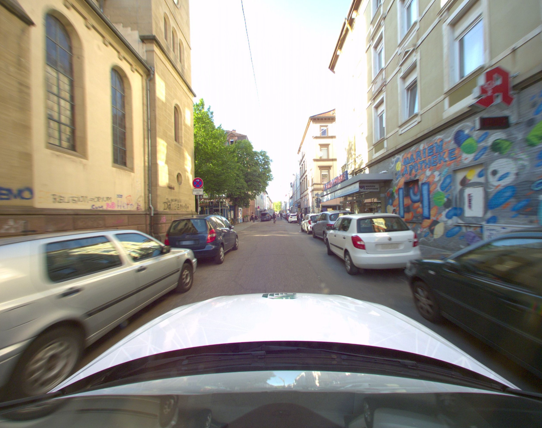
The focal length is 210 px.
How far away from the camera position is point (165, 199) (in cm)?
1190

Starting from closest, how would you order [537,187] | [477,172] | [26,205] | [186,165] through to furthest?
[537,187] → [26,205] → [477,172] → [186,165]

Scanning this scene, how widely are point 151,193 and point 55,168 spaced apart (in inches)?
179

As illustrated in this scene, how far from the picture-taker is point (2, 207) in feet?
16.0

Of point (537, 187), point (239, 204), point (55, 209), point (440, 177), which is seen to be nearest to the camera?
point (537, 187)

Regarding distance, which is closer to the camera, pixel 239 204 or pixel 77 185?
pixel 77 185

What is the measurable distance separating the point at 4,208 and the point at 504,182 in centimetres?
1193

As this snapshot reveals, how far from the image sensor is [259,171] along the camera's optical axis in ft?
91.6

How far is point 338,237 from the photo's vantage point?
5979mm

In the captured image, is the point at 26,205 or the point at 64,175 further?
the point at 64,175

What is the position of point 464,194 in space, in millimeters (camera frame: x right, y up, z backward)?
(6111, 606, -6433)

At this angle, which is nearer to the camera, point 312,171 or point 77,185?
point 77,185

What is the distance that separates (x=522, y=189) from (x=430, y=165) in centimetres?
316

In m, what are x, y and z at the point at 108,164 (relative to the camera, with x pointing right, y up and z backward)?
(-6.48, 1.96, -8.55)

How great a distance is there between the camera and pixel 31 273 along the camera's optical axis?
1.90 meters

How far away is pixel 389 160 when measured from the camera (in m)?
10.4

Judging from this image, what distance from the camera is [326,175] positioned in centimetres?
3663

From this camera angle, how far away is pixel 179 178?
538 inches

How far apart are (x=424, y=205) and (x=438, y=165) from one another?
1.57 metres

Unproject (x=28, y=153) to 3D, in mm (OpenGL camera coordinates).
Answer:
(-6140, 1503, -5480)

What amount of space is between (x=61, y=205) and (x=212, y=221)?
15.4ft

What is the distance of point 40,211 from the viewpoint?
559 centimetres

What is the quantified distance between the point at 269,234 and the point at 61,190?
434 inches
